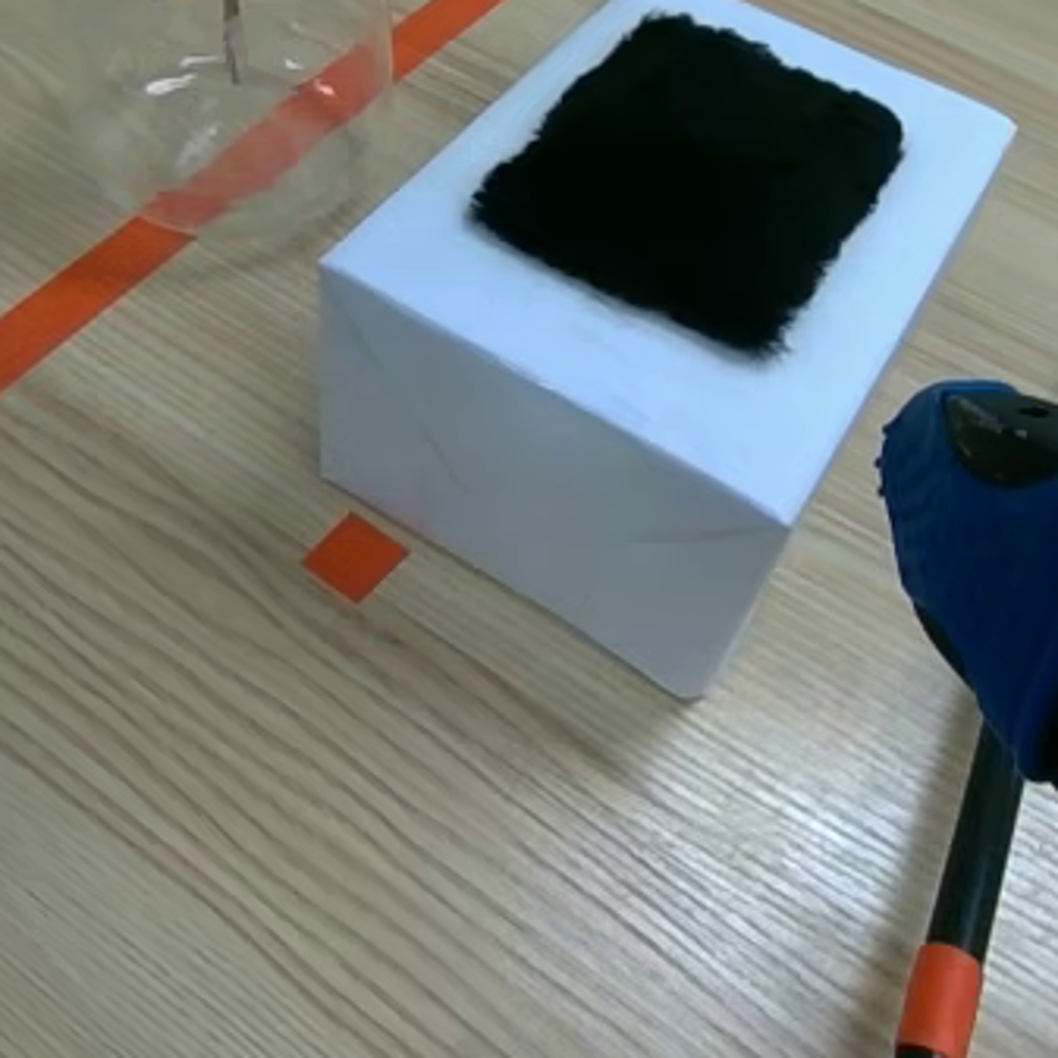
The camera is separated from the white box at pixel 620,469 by 24.7 centimetres.
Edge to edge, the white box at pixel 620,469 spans 11.0 centimetres.
